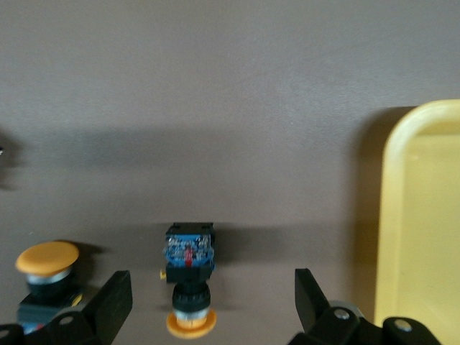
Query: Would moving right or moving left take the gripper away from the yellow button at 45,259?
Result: right
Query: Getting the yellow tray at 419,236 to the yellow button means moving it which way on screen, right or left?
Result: left
